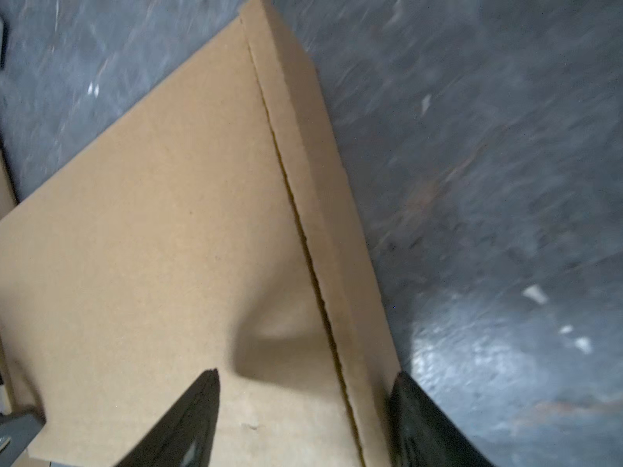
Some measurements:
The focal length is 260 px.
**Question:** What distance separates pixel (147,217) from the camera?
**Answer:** 11.5 cm

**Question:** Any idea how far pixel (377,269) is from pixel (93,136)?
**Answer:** 22.6 cm

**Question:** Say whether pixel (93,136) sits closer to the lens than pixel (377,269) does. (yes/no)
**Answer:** no

